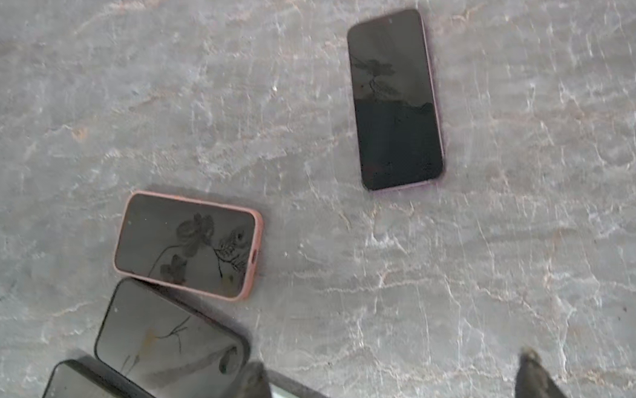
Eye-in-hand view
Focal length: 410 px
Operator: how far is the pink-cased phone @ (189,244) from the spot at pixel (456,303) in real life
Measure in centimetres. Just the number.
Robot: 24.2
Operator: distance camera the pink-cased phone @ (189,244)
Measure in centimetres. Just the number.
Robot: 40.4
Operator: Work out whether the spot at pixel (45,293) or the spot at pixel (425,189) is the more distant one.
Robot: spot at pixel (45,293)
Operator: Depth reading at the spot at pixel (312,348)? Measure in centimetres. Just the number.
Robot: 34.8
